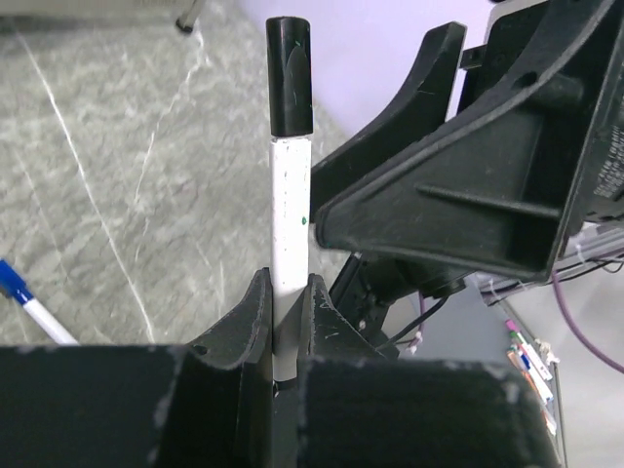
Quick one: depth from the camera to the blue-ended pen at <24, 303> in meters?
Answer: 0.253 metres
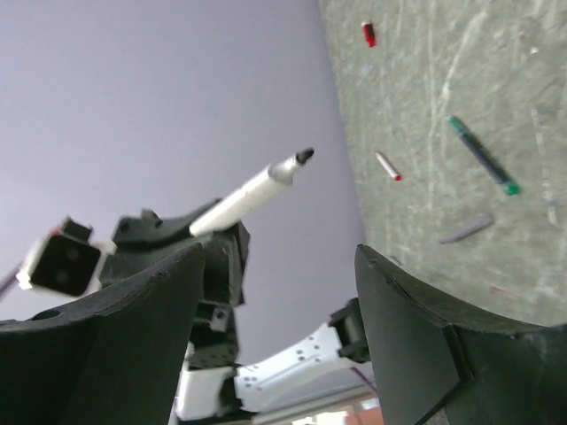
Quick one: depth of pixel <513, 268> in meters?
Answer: 0.349 metres
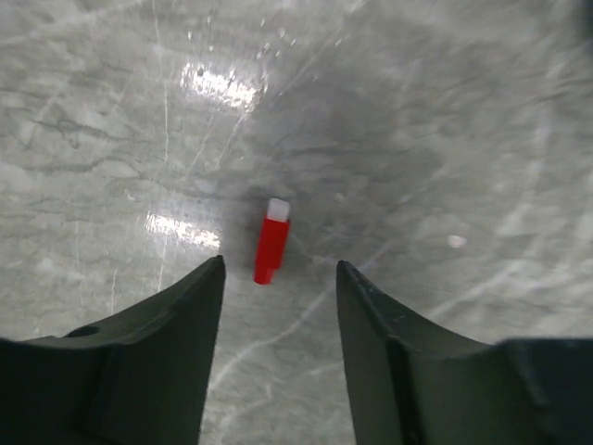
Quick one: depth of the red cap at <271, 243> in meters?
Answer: 0.166 metres
